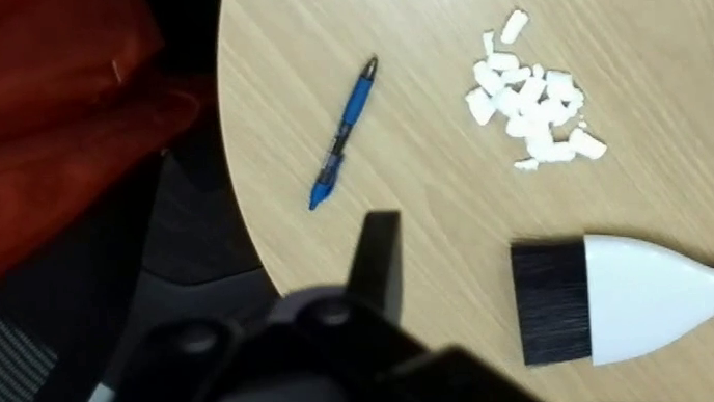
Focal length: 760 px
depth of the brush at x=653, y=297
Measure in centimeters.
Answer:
62.7 cm
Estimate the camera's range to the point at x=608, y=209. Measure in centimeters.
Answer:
61.8 cm
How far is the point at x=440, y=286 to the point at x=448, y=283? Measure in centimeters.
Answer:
0.8 cm
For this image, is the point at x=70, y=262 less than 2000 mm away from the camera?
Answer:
yes
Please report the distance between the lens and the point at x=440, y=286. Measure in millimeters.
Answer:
671 mm
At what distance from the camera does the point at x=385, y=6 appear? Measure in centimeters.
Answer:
52.7 cm
